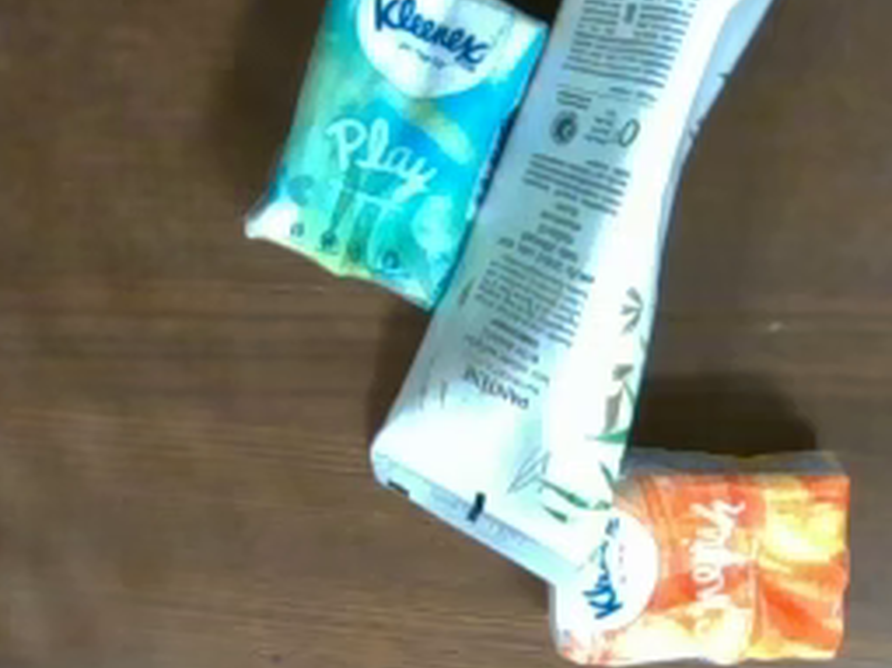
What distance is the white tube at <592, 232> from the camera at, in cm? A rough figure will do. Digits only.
26
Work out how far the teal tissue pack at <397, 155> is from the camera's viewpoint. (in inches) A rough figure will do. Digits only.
11
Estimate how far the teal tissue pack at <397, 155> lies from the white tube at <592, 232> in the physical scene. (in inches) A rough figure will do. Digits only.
2
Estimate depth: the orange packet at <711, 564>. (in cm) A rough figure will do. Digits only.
29
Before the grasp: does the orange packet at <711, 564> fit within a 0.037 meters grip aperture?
No
